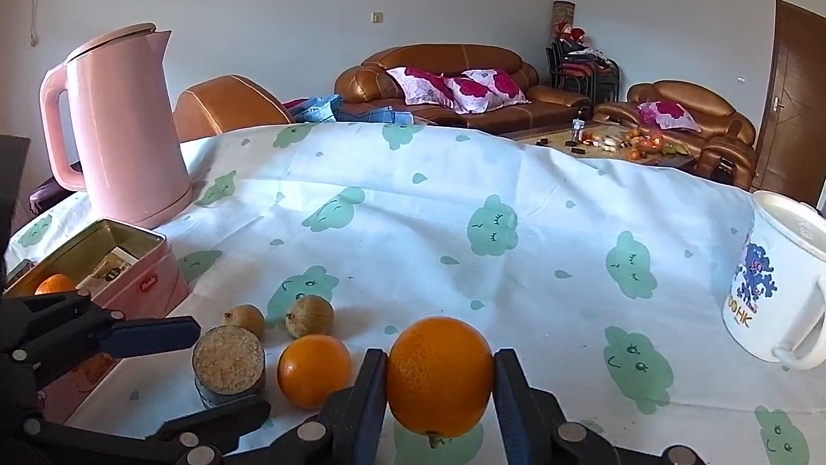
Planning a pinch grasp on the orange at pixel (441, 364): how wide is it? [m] 0.032
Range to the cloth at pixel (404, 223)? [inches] 12.3
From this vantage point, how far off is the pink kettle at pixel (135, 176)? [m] 0.298
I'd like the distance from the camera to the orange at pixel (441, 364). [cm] 10.6
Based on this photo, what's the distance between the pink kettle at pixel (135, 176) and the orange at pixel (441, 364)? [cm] 39.5
